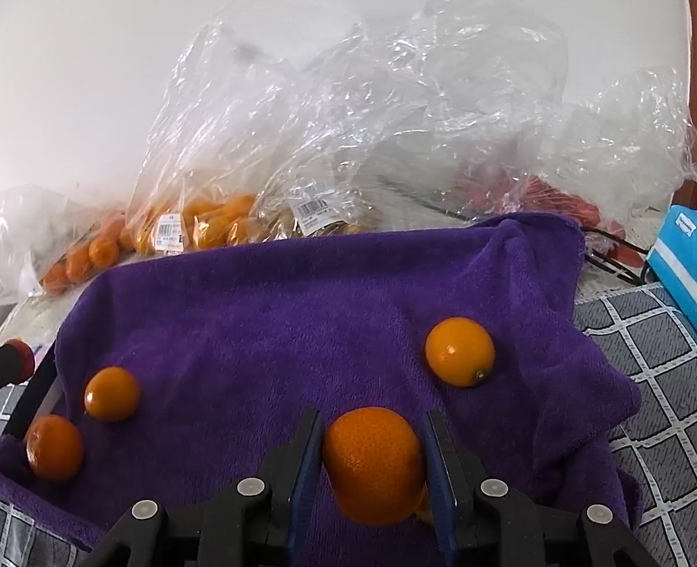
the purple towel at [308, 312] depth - 22.6 centimetres
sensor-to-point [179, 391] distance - 18.6 centimetres
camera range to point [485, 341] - 15.5 centimetres
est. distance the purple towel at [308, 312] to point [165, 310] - 11.8 centimetres
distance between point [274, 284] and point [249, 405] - 9.7 centimetres
